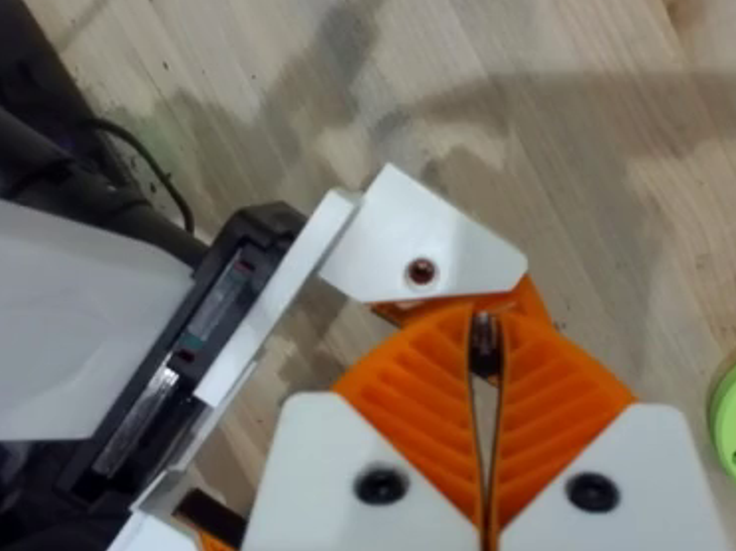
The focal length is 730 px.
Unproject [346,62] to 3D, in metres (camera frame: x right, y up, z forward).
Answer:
(-0.010, 0.109, 0.377)

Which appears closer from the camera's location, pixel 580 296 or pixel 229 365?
pixel 229 365

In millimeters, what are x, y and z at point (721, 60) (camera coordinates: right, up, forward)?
(172, 105, 336)

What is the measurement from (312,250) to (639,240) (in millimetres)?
227

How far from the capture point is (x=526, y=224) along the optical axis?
37.8 centimetres

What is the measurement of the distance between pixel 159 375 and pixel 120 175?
22.8 centimetres

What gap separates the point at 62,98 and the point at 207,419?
0.768ft

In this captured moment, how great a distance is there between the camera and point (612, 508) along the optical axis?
4.38 inches

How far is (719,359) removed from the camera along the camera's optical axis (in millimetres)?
375

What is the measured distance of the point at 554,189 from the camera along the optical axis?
0.37 metres

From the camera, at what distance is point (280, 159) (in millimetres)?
399

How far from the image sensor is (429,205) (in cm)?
21.4

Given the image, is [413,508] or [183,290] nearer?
[413,508]

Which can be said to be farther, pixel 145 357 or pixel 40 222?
pixel 145 357

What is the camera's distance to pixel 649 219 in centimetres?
36.3

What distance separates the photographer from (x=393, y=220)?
8.43 inches

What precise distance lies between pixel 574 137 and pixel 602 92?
1.02 inches

